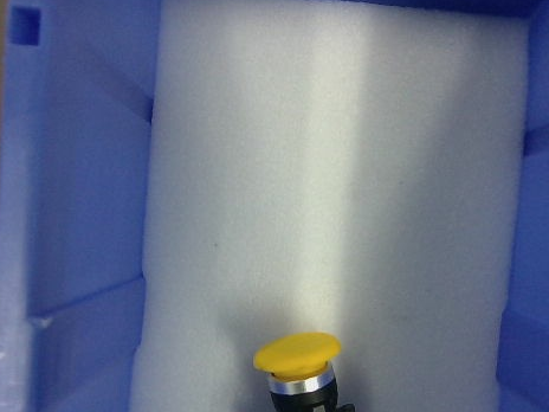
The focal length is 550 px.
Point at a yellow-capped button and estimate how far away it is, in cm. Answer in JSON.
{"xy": [296, 358], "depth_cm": 23.5}
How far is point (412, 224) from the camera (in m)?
0.26
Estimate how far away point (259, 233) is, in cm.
26.1
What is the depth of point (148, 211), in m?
0.26
